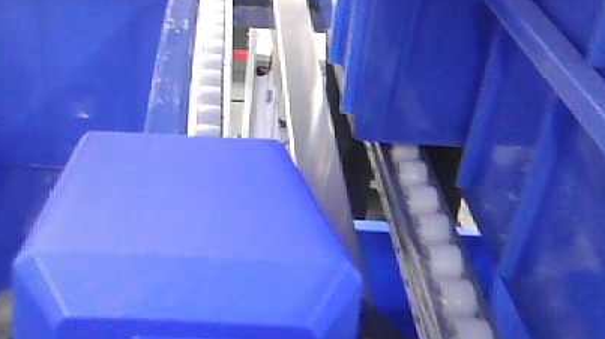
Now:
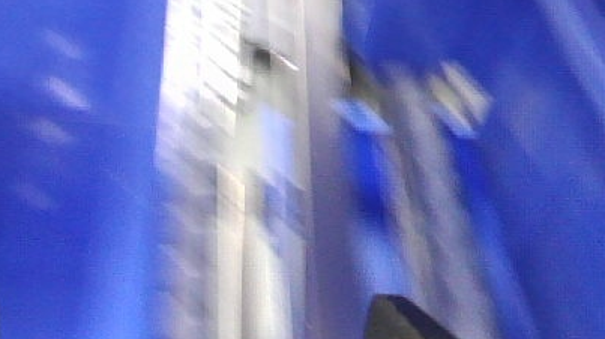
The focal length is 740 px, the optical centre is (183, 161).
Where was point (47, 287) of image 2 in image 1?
hidden
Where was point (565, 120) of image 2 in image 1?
[560, 165]
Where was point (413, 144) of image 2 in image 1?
[420, 219]
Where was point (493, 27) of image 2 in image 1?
[489, 99]
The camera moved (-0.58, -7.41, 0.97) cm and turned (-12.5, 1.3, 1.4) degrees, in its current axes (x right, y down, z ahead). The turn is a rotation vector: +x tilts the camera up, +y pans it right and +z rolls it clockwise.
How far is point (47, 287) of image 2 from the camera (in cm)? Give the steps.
Match in image 1: hidden, so can't triangulate
Depth by eye ≈ 45.8 cm
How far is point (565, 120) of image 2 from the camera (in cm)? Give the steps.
Match in image 1: (560, 165)
Lens distortion: small
With the camera's turn undone = (560, 165) rotated by (12.5, -1.3, -1.4) degrees = (546, -7)
Disparity in y = -7 − 120 = -127 px
Pixels from centre = -7 − 161 = -168 px
Depth = (focal length × move down − pixels from centre × move ahead) ÷ disparity = (740 × (-7.41) − (-168) × 0.97) ÷ (-127) = (-5483.4 − (-162.96)) ÷ (-127) = -5320.44 ÷ (-127) = 41.9 cm
